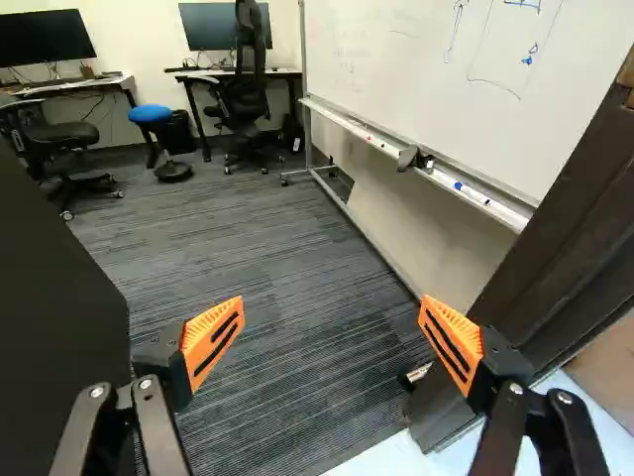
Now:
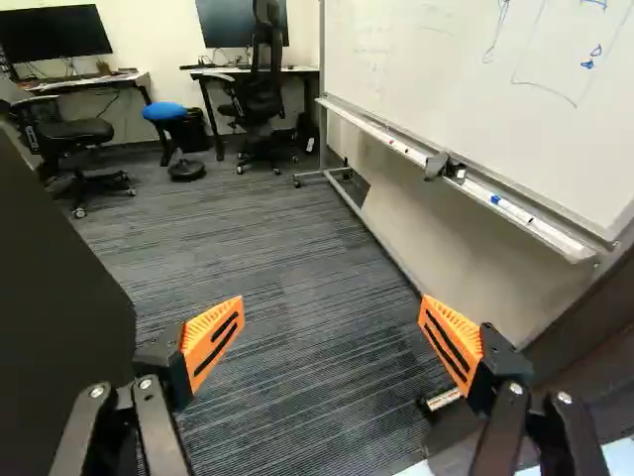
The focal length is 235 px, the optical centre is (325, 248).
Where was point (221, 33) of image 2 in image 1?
[205, 36]
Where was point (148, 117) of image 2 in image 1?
[133, 119]
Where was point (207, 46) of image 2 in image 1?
[191, 48]
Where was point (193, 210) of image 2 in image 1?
[182, 210]
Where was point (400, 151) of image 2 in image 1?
[377, 146]
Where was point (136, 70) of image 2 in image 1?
[120, 74]
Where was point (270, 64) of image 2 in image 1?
[254, 67]
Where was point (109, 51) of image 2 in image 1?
[93, 55]
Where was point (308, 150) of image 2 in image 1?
[295, 149]
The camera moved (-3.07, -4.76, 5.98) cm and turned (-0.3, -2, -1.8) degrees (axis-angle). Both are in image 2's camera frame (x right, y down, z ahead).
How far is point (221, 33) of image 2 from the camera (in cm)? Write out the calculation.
In image 1: (205, 36)
Lens distortion: small
Without the rotation = (205, 36) rotated by (0.3, 2, 1.8) degrees = (221, 34)
Shift in y = 34 − 33 = 1 px, too small to triangulate
Estimated depth ≈ 213.9 cm
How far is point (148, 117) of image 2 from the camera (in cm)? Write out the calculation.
In image 1: (133, 119)
Lens distortion: small
Without the rotation = (133, 119) rotated by (0.3, 2, 1.8) degrees = (150, 115)
Shift in x = 150 − 148 = 2 px, too small to triangulate
Estimated depth ≈ 178.8 cm
